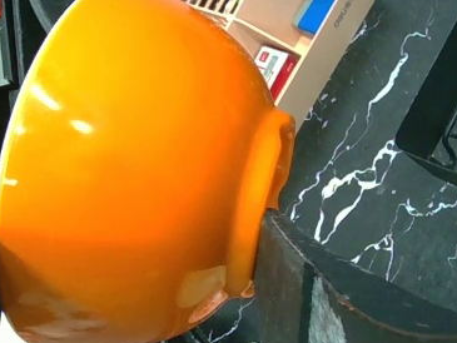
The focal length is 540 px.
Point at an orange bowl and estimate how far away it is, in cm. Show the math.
Location: (145, 153)
Edges: (5, 138), (261, 217)
Span in pixels = √((261 - 5)² + (217 - 138)²) = 268 px
True span ≈ 6.4 cm
Distance = focal length · true span / span in pixels = 540 · 6.4 / 268 = 12.9 cm
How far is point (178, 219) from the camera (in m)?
0.125
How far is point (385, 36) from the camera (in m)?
0.481
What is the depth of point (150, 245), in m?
0.124
